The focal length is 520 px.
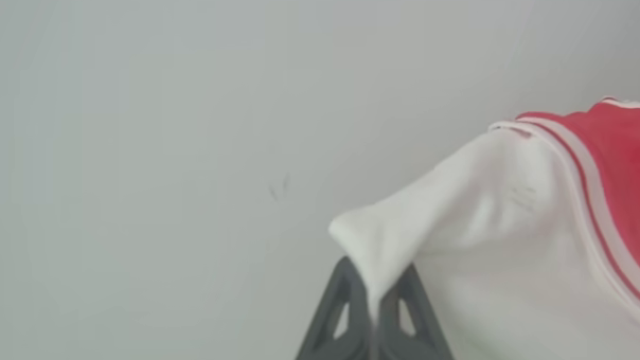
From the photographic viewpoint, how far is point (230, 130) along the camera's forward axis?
42.5 centimetres

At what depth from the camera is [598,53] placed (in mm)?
449

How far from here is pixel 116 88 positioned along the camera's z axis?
0.402m

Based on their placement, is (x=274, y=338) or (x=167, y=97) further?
(x=274, y=338)

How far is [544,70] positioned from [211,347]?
394mm

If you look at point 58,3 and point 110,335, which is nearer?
point 58,3

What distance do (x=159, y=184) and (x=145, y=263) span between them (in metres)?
0.070

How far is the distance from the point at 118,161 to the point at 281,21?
16.2cm

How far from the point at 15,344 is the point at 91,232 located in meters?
0.122

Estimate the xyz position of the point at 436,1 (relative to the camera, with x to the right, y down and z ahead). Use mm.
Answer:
(92, -141, 415)

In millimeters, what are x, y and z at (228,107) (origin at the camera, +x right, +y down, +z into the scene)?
(-69, -55, 419)

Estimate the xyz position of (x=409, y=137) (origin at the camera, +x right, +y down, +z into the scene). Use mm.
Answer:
(77, -37, 448)

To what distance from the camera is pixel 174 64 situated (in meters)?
0.403

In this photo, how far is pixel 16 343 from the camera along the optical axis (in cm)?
45.3

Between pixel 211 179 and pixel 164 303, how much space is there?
0.121 meters

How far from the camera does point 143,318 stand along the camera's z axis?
0.465 metres

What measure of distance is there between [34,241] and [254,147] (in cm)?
18.4

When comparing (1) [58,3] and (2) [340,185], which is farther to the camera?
(2) [340,185]

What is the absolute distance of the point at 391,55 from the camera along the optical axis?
16.70 inches

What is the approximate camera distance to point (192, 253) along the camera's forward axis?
45.3 cm

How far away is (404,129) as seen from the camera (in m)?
0.446
